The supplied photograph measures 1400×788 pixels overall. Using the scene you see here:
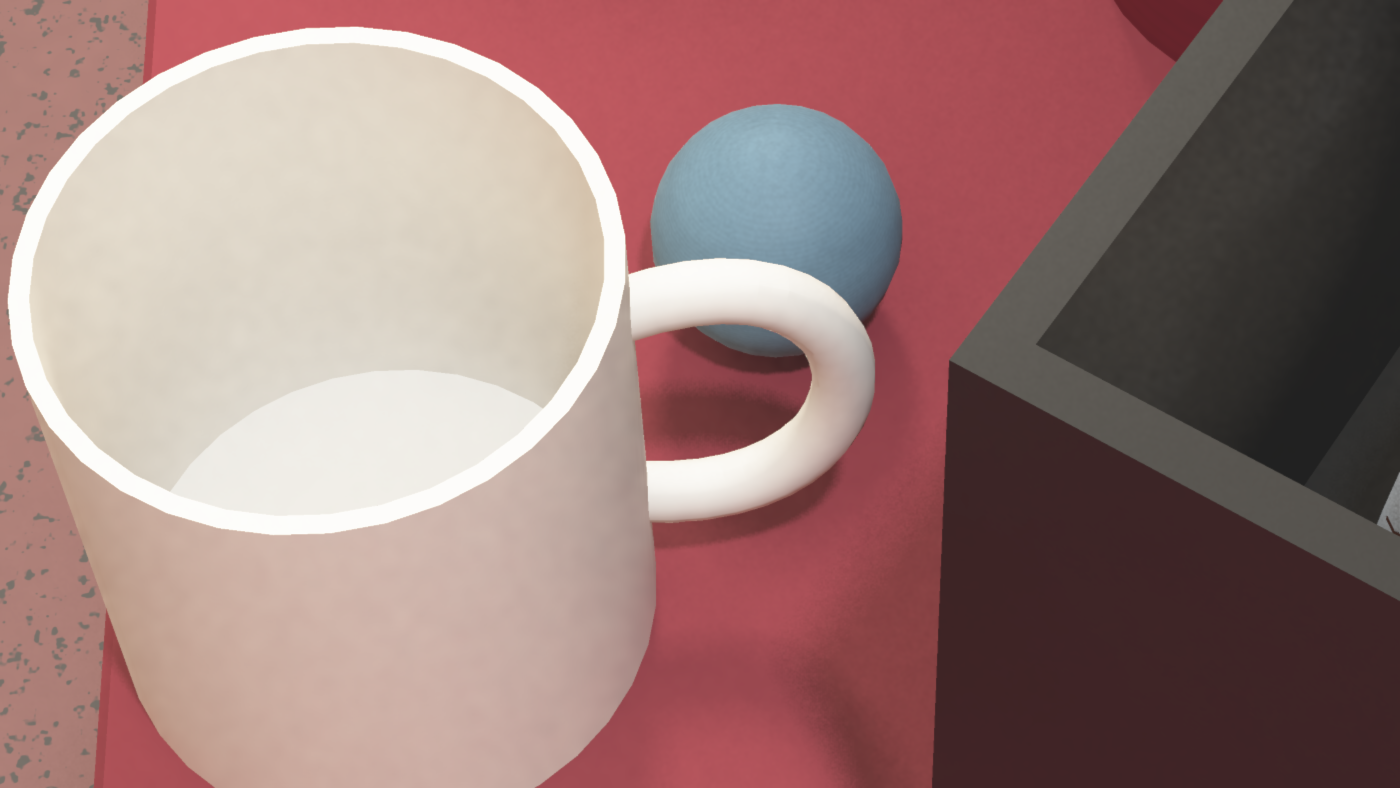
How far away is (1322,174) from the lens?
48.8 cm

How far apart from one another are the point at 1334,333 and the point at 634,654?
0.404 feet

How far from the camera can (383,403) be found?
60.1cm

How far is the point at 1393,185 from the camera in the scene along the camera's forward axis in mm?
533

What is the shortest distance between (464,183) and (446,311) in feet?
0.13

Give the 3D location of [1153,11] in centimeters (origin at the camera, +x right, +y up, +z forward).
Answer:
(8.2, 6.9, 63.5)

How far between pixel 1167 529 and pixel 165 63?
30.0 cm

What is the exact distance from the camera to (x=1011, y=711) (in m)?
0.46

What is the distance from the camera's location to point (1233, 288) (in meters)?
0.47

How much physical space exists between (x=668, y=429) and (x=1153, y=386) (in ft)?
0.50

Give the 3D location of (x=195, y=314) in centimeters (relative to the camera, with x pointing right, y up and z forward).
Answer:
(-8.2, 1.3, 57.0)

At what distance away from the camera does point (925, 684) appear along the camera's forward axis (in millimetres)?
572

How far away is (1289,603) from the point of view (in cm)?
39.8

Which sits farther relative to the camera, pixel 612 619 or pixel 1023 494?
pixel 612 619

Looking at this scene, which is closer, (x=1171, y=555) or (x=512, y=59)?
(x=1171, y=555)

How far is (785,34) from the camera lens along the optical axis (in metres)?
0.65

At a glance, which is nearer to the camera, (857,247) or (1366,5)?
(1366,5)
